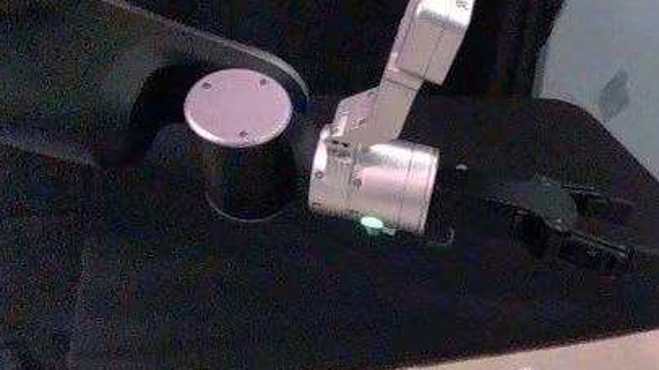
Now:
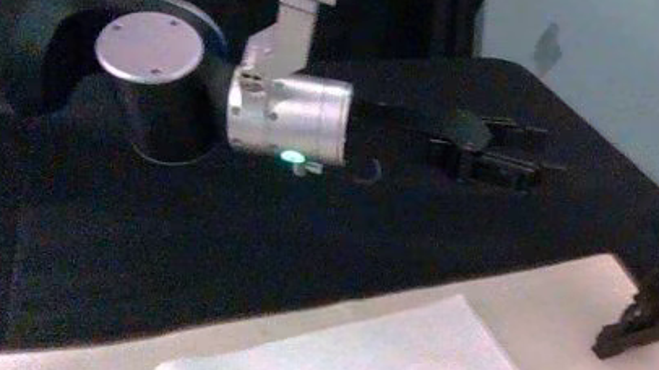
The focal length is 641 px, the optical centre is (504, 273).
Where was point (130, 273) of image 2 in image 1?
[193, 324]
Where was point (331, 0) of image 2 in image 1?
[439, 79]
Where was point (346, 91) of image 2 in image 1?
[433, 159]
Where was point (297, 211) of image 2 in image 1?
[361, 262]
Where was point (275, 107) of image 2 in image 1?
[360, 173]
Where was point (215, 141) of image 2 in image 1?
[292, 201]
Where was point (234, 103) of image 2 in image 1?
[319, 167]
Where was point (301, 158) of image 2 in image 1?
[379, 224]
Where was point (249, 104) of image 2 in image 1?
[334, 169]
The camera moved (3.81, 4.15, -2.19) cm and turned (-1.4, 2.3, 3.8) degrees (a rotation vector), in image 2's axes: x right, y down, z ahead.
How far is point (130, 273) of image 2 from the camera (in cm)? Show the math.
Same point in image 1: (193, 324)
Lens distortion: small
Corrected for the turn = (193, 324) rotated by (1.4, -2.3, -3.8) degrees = (165, 331)
Shift in y = 331 − 273 = 58 px
Pixels from centre = 331 − 273 = 58 px
Depth = (focal length × move down − pixels from centre × move ahead) / shift = (641 × 4.15 − 58 × (-2.19)) / 58 = (2660.15 − (-127.02)) / 58 = 2787.17 / 58 = 48.1 cm
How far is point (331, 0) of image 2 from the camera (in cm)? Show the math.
Same point in image 1: (439, 79)
Lens distortion: small
Corrected for the turn = (439, 79) rotated by (1.4, -2.3, -3.8) degrees = (399, 66)
Shift in x = 399 − 331 = 68 px
Pixels from centre = 399 − 504 = -105 px
Depth = (focal length × move right − pixels from centre × move ahead) / shift = (641 × 3.81 − (-105) × (-2.19)) / 68 = (2442.21 − 229.95) / 68 = 2212.26 / 68 = 32.5 cm
